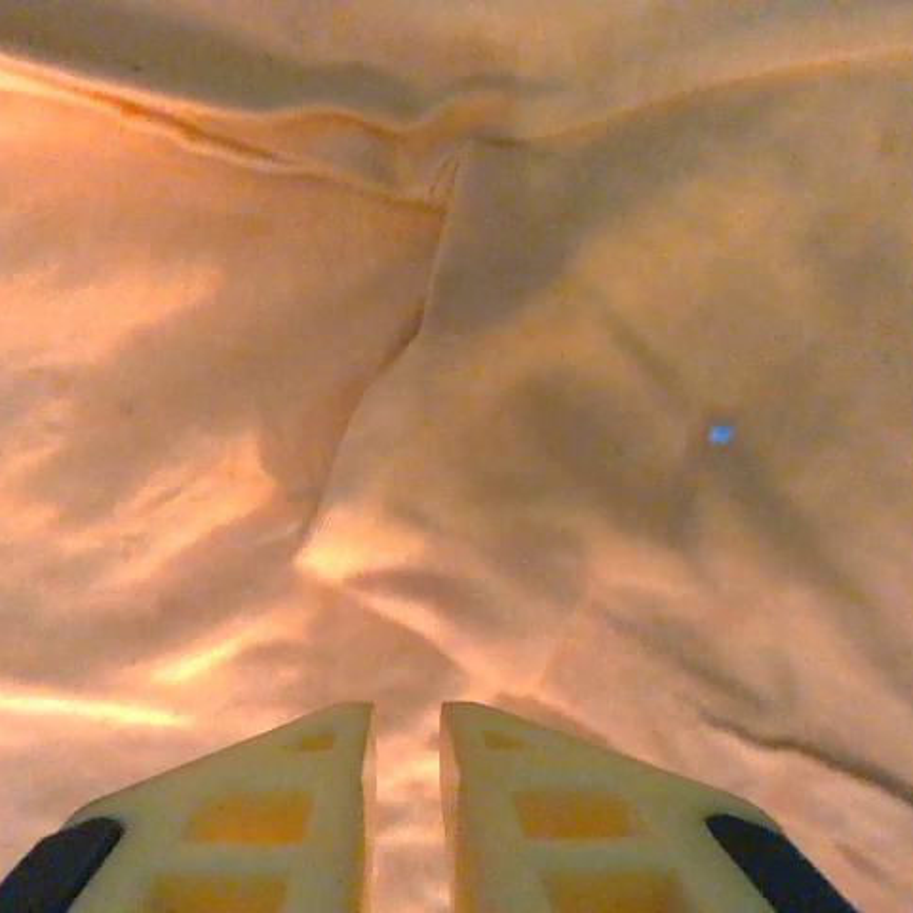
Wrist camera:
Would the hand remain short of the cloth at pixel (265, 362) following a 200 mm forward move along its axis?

Nope

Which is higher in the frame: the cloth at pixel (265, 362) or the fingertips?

The cloth at pixel (265, 362)

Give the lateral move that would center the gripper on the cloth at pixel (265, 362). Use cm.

left 2.6

